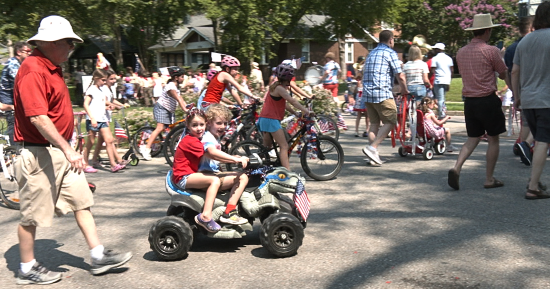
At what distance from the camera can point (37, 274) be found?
483 centimetres

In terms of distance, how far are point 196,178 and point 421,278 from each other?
6.71ft

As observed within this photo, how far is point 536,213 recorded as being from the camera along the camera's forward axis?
21.0 feet

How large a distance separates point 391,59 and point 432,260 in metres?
5.04

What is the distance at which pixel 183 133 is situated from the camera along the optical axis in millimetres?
5727

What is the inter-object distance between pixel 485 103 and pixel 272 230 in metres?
3.57

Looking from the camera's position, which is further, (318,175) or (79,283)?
(318,175)

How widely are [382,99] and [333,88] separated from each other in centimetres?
831

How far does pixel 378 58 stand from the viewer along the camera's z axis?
954 centimetres

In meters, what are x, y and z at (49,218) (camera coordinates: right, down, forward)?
(-1.74, 0.57, 4.74)

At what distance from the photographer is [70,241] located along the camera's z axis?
606cm

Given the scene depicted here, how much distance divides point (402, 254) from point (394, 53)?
4979 mm

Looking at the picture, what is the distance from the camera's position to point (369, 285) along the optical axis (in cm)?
457

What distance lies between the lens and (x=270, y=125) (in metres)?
8.48

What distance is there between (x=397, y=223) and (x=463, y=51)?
2614mm

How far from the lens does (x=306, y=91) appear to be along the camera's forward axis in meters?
14.2

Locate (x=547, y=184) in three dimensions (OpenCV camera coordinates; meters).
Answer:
(3.44, 0.51, 7.74)

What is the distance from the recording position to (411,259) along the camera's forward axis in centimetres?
509

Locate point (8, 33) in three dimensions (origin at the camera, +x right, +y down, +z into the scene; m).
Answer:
(-11.77, -4.90, 27.16)

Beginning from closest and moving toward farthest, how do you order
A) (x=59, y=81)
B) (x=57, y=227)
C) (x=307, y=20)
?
(x=59, y=81) < (x=57, y=227) < (x=307, y=20)

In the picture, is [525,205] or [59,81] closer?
[59,81]

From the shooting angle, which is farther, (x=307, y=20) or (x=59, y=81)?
(x=307, y=20)

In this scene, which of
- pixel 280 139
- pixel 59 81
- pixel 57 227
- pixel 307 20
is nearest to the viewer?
pixel 59 81
